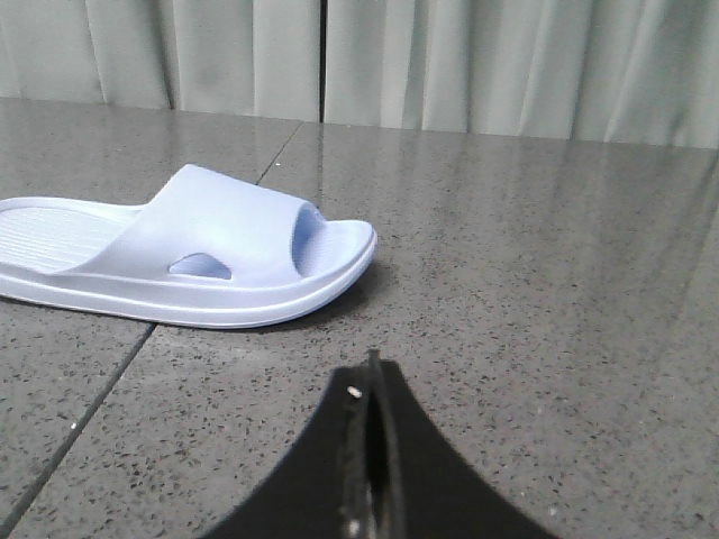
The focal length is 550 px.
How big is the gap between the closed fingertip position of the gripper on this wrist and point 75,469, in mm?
142

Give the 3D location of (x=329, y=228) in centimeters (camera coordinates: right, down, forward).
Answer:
(-1.7, -1.8, 35.3)

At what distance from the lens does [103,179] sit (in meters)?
0.485

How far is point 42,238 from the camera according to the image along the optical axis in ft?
1.036

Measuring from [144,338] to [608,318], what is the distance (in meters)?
0.254

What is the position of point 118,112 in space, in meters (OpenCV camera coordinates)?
(-0.304, -0.184, 0.714)

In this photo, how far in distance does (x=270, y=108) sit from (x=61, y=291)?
49.7cm

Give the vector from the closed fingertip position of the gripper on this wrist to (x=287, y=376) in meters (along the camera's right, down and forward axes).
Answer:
(-0.035, 0.024, 0.139)

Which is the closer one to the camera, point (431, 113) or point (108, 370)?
point (108, 370)

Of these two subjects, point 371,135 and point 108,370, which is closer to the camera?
point 108,370

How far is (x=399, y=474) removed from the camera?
0.074 m

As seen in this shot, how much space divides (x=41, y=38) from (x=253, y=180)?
42.0cm

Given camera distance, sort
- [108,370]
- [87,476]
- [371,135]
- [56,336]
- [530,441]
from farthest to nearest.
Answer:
[371,135]
[56,336]
[108,370]
[530,441]
[87,476]

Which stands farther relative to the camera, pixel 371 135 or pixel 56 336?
pixel 371 135

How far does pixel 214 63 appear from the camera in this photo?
71.6cm

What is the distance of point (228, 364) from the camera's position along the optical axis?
0.856ft

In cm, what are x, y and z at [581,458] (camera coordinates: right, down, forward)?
(8.9, 8.0, 22.0)

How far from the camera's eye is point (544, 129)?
720 mm

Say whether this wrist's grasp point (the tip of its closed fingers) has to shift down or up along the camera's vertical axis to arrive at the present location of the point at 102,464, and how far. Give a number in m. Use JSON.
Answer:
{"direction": "down", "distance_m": 0.044}

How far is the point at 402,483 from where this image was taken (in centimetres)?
7.2

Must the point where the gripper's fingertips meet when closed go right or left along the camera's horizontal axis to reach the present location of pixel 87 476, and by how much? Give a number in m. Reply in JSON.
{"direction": "left", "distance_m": 0.099}

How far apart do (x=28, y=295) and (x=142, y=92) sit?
1.682 feet

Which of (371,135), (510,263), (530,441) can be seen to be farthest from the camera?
(371,135)

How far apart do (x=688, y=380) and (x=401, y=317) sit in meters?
0.143

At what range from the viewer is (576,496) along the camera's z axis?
0.203 m

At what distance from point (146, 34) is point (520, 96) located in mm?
477

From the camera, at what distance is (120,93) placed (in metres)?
0.737
